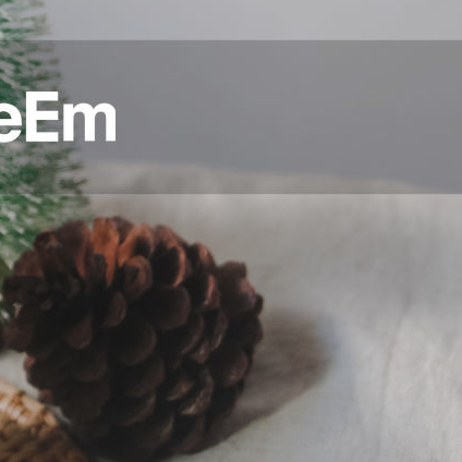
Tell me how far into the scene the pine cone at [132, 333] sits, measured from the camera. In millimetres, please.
511

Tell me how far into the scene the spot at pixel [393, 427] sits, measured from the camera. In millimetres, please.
523

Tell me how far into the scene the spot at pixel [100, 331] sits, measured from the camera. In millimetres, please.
513

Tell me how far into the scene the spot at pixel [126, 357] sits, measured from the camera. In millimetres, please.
510

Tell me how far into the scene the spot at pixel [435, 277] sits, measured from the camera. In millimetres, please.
579

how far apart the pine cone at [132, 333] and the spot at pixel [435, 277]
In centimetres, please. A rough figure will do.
11

